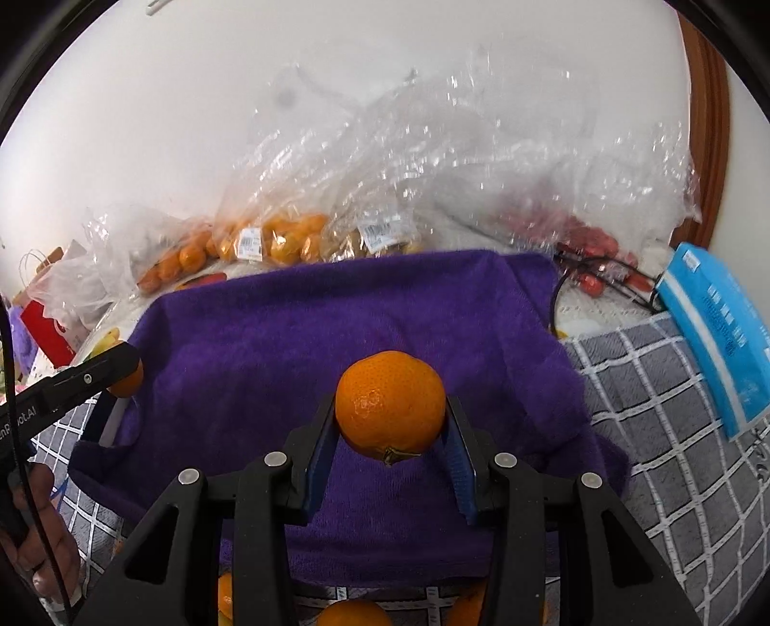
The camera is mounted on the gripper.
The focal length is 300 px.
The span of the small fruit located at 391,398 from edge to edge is 40 millimetres.
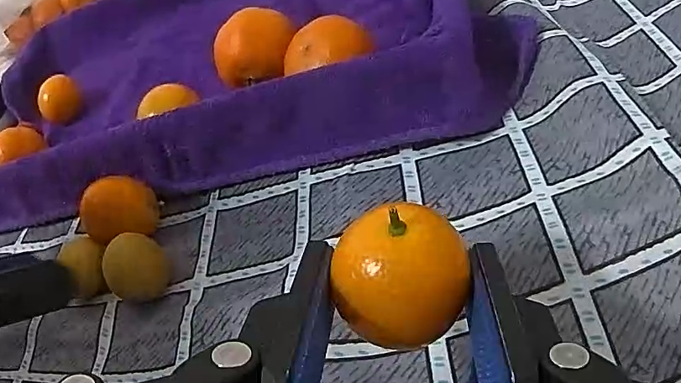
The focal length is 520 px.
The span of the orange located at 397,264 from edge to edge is 29 millimetres.
